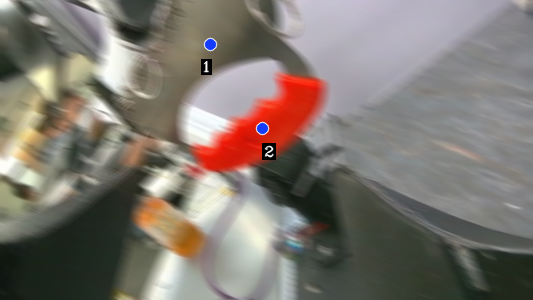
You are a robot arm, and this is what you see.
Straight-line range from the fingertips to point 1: 0.06 m.
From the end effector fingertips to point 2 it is 0.03 m.
